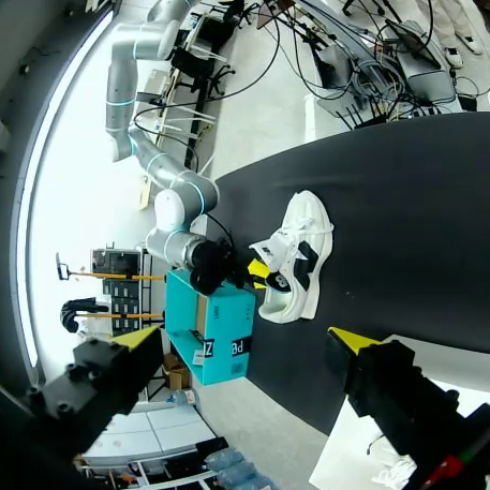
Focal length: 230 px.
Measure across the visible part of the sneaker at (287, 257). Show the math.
Real size ≈ 28.0 cm
Endpoints: (272, 320), (305, 190)
Apparent size = sqrt((305 - 272)^2 + (320 - 190)^2) = 134 px
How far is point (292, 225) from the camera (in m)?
0.440
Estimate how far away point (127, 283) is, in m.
2.686
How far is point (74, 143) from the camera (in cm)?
234.5
